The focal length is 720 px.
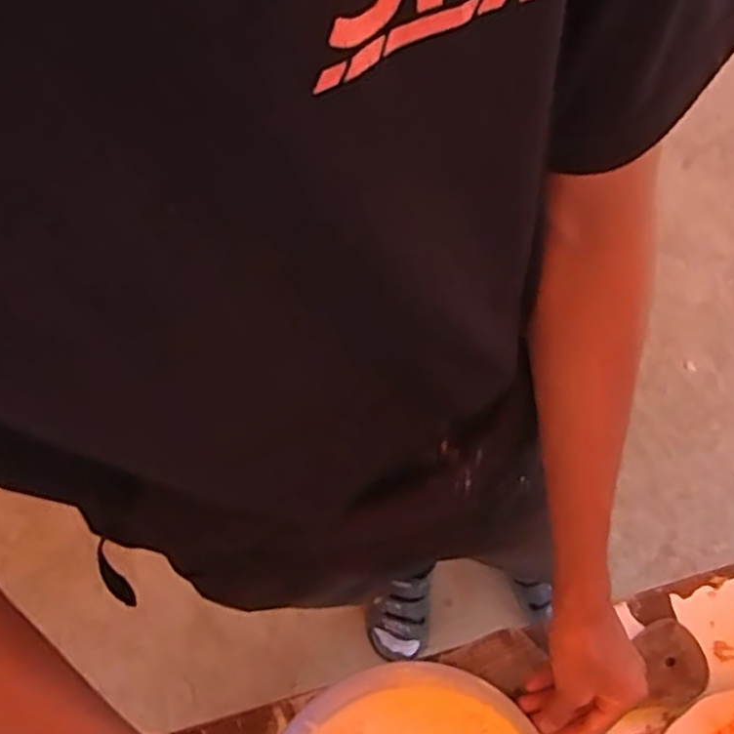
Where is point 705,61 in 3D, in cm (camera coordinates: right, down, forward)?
(13.4, -12.0, 28.3)

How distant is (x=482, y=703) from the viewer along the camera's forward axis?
0.53m

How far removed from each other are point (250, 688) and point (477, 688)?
0.88 m

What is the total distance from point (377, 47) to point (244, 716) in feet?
1.77

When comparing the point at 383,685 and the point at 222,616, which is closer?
the point at 383,685

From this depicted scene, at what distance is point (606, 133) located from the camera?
1.030ft

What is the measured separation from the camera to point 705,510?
1.27 m

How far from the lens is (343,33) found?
18.9 cm

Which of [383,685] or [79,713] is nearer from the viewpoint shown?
[79,713]

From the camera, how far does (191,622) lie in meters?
1.33

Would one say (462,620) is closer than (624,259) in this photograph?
No

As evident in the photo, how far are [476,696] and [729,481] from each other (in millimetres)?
970

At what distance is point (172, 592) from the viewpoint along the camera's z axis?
4.428 feet

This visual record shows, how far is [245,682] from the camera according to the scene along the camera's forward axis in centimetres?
129.4

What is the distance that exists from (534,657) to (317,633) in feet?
2.71

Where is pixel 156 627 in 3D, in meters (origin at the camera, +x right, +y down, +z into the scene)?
(-0.370, 0.467, 1.312)

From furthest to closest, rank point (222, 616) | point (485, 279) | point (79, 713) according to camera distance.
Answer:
1. point (222, 616)
2. point (79, 713)
3. point (485, 279)

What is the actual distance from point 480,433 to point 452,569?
94.1 cm

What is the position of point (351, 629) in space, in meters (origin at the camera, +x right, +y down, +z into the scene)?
(-0.025, 0.476, 1.287)

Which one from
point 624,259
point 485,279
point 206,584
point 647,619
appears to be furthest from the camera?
point 647,619

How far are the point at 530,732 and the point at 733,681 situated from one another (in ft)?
0.57

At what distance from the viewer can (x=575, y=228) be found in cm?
33.5

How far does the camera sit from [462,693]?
533 millimetres
